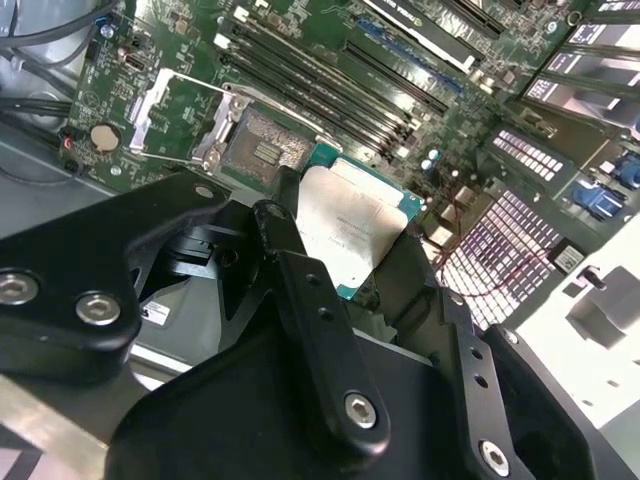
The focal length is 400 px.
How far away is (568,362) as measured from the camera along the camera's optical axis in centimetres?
45.3

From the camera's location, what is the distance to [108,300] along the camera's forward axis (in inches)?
2.49

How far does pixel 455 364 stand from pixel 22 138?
370 mm

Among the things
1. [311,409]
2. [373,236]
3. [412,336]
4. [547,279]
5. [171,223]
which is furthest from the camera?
[547,279]

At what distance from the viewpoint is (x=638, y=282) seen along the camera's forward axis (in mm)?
252

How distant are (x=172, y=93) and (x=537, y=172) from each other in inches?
10.13

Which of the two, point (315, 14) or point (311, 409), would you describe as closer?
point (311, 409)

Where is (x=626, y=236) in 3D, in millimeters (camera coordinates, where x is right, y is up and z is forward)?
(143, 1, 182)

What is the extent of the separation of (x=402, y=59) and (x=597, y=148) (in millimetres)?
142

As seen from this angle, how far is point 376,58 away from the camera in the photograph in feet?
0.929

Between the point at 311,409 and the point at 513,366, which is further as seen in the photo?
the point at 513,366

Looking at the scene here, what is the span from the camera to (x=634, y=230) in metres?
0.180

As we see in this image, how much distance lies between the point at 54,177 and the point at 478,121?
0.331 metres

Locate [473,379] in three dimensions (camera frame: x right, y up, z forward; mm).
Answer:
(33, -30, 83)

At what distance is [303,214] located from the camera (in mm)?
144

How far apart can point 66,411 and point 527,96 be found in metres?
0.328

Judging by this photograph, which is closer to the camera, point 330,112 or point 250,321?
point 250,321

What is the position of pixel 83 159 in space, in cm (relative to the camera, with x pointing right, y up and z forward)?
(-18.9, 6.3, 31.5)

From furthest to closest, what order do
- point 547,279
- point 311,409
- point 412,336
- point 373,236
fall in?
1. point 547,279
2. point 373,236
3. point 412,336
4. point 311,409

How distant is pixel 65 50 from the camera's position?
0.290 metres

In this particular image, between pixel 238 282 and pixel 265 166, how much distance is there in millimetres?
223

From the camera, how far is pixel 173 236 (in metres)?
0.092

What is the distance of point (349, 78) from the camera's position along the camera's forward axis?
0.947ft
